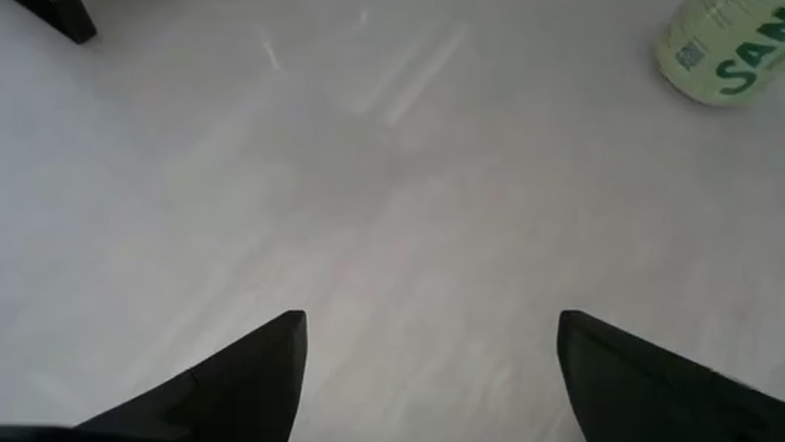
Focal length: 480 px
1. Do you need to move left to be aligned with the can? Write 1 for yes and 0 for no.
0
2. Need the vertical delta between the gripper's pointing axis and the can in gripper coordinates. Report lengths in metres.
up 0.079 m
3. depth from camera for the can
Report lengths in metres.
about 0.221 m
